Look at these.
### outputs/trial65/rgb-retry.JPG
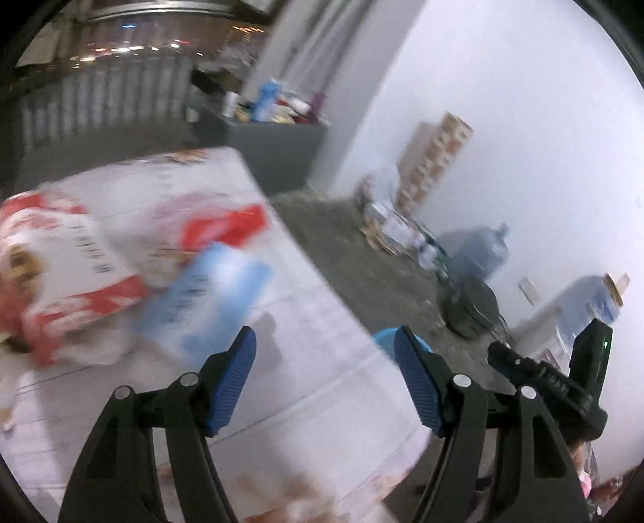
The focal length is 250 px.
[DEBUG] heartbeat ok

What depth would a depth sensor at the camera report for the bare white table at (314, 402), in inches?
7.0 inches
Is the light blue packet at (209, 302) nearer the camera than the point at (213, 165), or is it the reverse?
the light blue packet at (209, 302)
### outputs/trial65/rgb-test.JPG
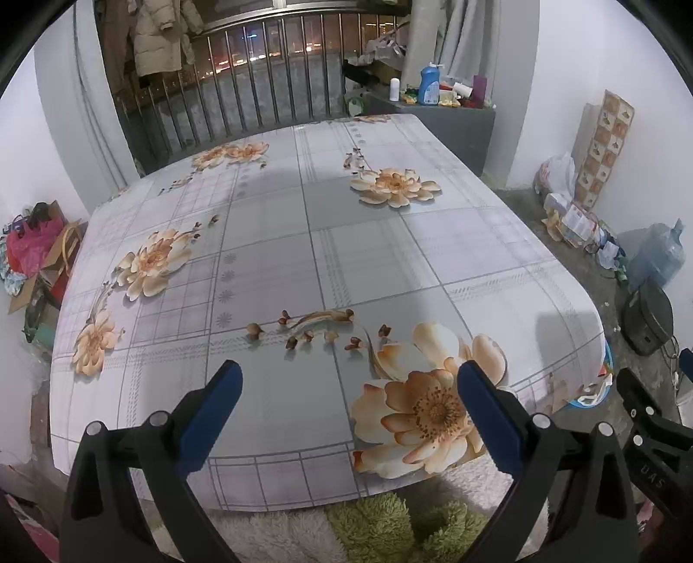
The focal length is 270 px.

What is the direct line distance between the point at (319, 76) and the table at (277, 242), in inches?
88.4 inches
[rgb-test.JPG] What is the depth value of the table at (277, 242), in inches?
9.8 inches
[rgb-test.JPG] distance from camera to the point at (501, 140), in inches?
39.9 inches
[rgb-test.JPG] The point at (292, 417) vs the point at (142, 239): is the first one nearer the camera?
yes
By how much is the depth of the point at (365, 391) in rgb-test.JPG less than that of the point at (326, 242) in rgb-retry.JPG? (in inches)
36.1 inches
